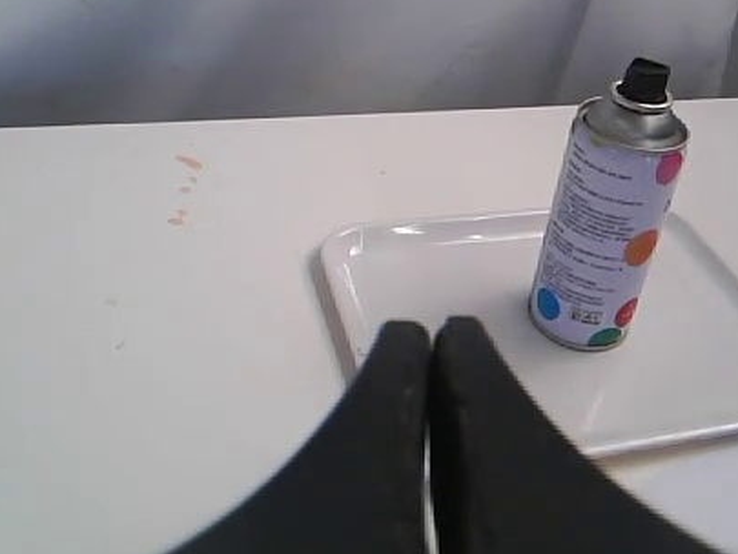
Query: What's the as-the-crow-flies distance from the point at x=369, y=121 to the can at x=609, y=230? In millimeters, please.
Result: About 322 mm.
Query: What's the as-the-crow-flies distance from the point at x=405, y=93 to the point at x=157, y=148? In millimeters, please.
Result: About 327 mm.
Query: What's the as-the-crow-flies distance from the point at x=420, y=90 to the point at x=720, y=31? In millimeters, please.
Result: About 329 mm.
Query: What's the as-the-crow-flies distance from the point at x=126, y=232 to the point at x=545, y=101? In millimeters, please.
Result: About 554 mm.
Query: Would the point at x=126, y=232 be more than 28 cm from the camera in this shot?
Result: yes
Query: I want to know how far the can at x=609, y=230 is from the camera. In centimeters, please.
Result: About 47.8 cm.
